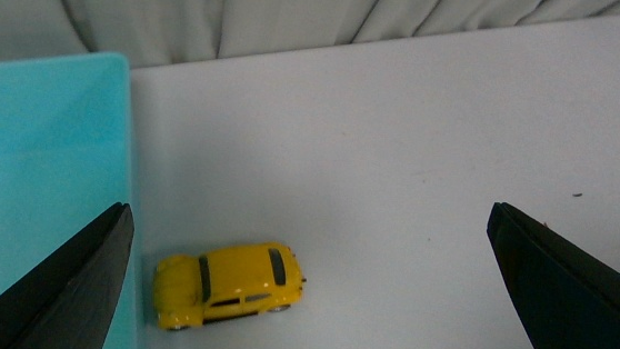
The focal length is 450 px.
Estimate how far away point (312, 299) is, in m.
0.329
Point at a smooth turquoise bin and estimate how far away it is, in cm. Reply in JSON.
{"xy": [21, 145], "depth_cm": 36.0}
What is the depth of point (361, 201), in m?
0.385
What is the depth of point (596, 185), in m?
0.420
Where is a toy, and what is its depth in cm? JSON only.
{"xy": [236, 281], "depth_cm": 28.9}
